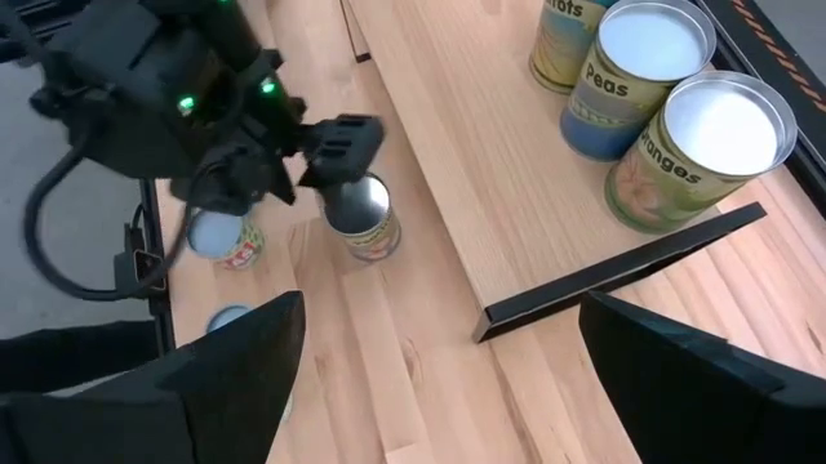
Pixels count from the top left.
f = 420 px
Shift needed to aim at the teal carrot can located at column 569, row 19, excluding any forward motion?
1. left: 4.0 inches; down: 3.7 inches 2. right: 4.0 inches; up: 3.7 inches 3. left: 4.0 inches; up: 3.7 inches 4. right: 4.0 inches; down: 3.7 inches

2. right: 4.0 inches; up: 3.7 inches

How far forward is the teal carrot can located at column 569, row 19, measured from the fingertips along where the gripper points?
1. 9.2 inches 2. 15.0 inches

1. 9.2 inches

